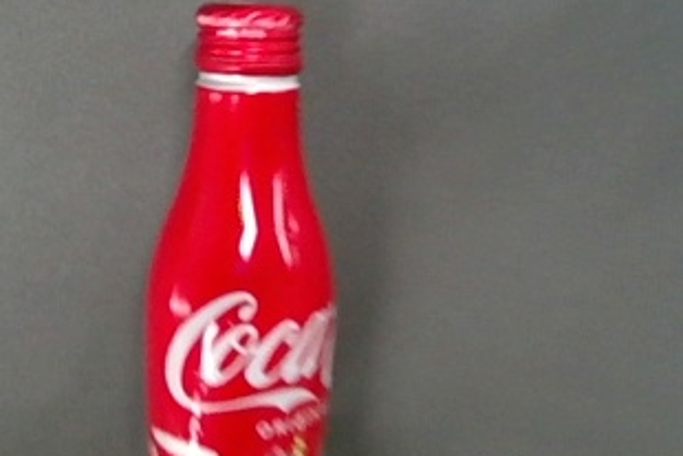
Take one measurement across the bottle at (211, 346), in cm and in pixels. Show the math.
Physical size ≈ 4.6 cm
Edge pixels: (145, 345), (332, 348)
Size in the image = sqrt((332 - 145)^2 + (348 - 345)^2) = 187 px
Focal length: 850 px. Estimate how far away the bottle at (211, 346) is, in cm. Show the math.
Depth = focal length * physical size / size in the image = 850 * 4.6 / 187 = 20.9 cm
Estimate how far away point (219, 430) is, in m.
0.20
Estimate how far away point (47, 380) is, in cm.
25.8
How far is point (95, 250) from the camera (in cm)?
25.1
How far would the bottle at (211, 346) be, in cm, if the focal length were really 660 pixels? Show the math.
Depth = focal length * physical size / size in the image = 660 * 4.6 / 187 = 16.2 cm
